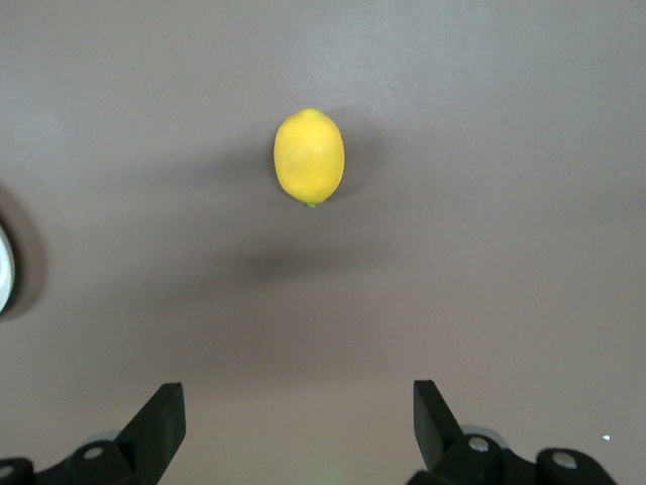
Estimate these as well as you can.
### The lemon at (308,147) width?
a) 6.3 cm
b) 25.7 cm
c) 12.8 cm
a

